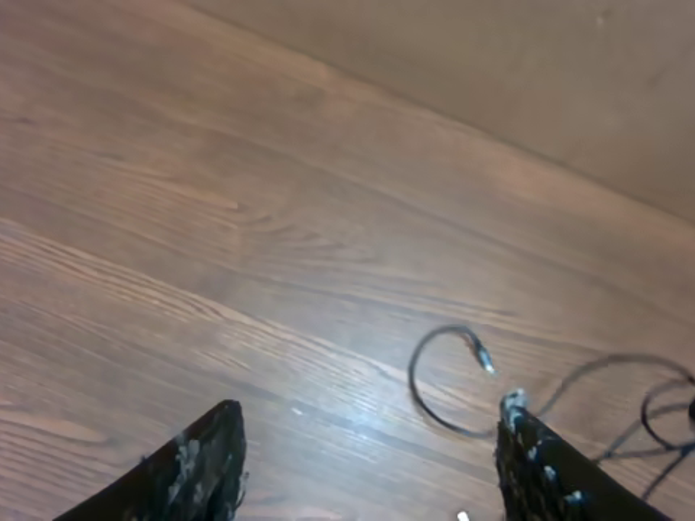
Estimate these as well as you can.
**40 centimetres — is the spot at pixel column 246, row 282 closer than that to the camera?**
nope

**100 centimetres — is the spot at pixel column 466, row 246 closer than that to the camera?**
yep

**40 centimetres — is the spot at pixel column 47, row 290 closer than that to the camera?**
nope

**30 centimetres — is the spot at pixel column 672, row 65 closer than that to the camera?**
nope

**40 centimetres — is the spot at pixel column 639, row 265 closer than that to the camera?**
nope

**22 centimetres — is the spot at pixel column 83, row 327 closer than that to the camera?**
nope

